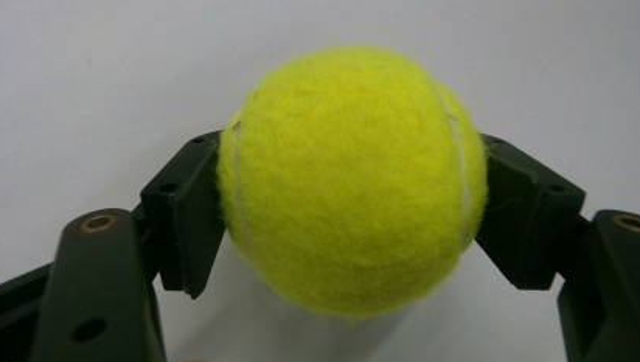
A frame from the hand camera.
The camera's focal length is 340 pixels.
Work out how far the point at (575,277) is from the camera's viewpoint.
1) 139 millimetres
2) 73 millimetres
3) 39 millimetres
2
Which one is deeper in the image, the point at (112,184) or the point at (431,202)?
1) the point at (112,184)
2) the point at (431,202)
1
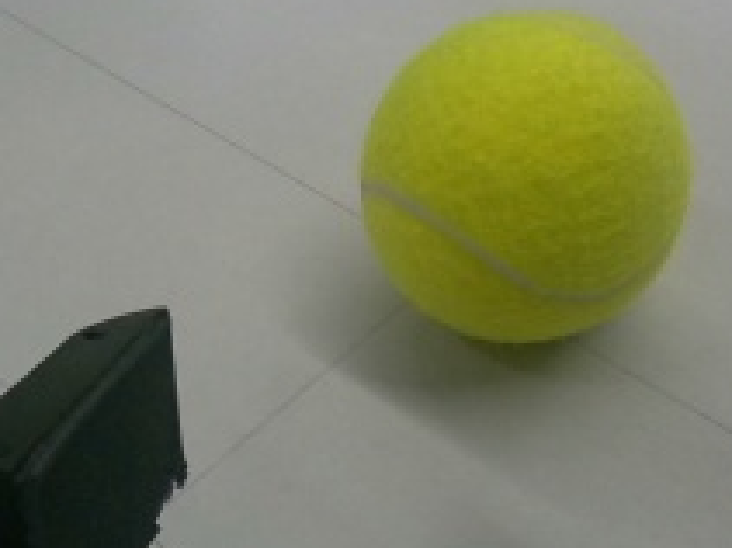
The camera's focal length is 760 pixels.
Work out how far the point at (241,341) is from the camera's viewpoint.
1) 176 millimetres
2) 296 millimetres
1
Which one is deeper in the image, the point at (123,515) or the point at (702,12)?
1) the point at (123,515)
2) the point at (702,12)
2
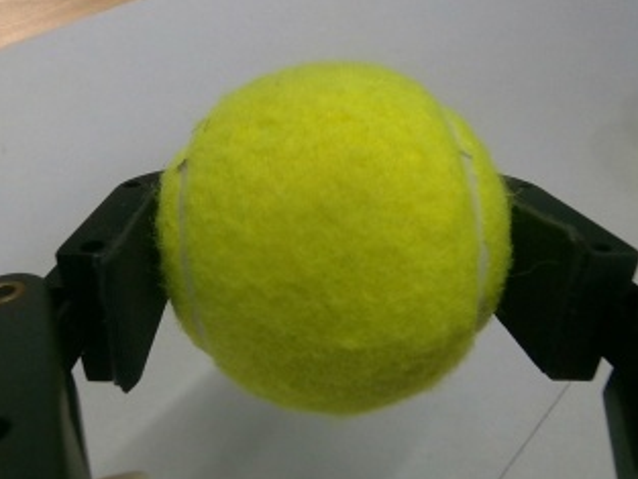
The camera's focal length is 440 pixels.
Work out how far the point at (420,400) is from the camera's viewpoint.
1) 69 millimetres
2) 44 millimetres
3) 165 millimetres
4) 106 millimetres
3
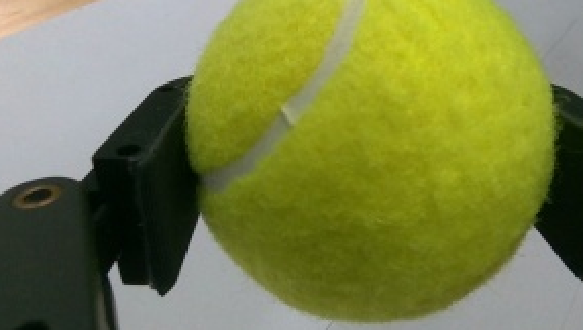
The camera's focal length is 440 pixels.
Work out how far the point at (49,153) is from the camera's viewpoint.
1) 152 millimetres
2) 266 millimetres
2
